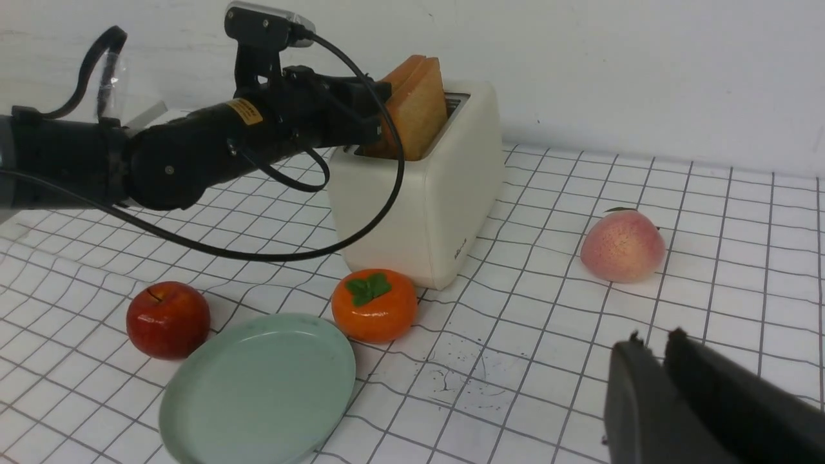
[request] Hey, how wide's the orange persimmon?
[reply] Maybe 0.086 m.
[request] need distance the toast at <416, 104> to the red apple at <167, 314>
[reply] I'd say 0.323 m.
[request] How far is the toast at <416, 104> from me, looking through this camera?
[reply] It's 0.561 m away.
[request] Could you estimate how far the orange persimmon is from the camera?
[reply] Close to 0.578 m.
